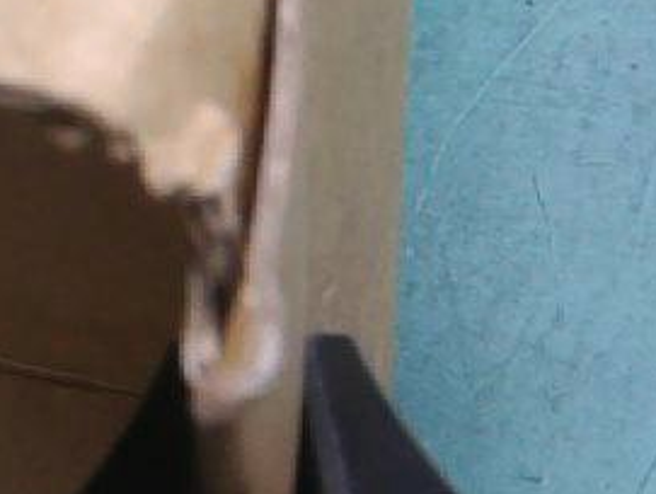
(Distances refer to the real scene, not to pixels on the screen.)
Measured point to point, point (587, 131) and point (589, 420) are 7.1 cm apart.
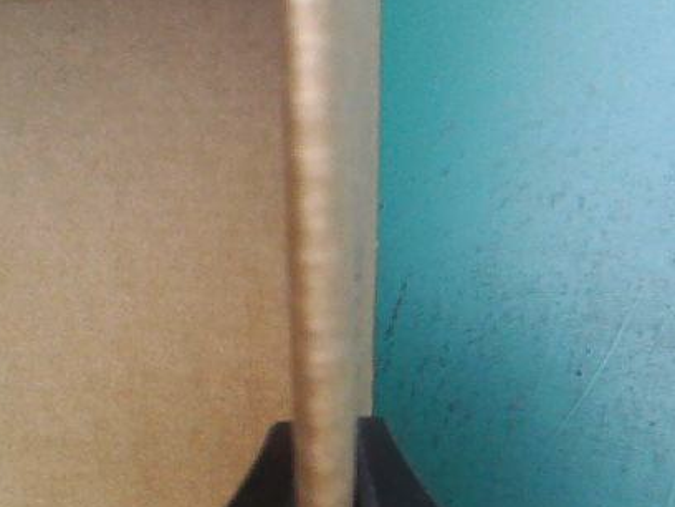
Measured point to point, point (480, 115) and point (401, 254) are 7.3 cm apart.
